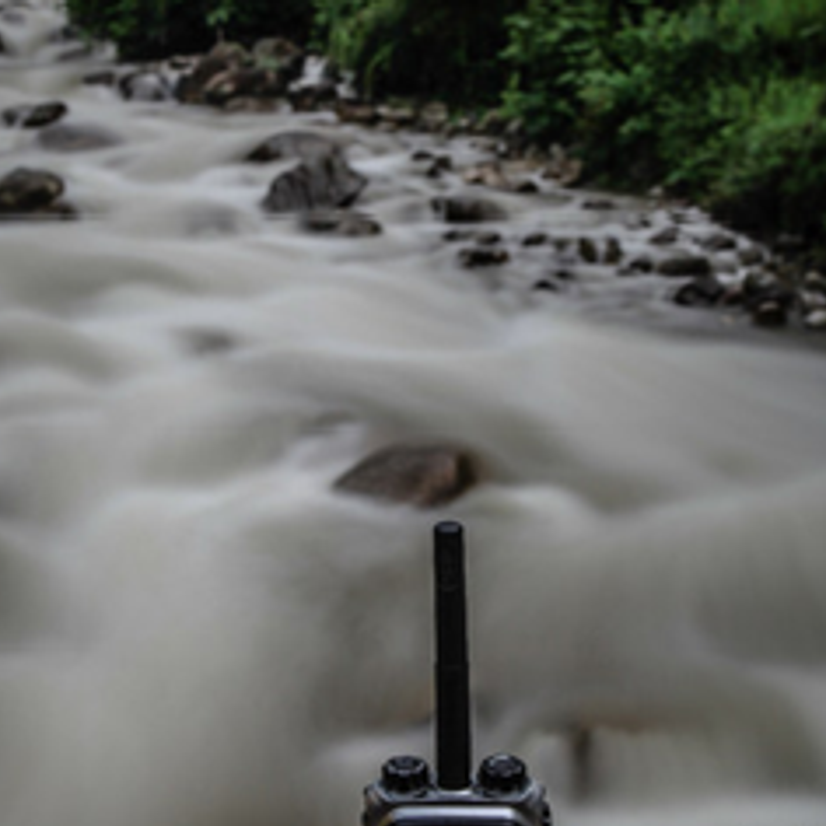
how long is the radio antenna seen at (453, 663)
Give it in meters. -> 0.090 m.
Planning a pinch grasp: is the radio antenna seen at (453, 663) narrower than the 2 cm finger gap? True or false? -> true
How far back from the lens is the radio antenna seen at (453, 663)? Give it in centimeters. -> 51.5 cm from the camera.
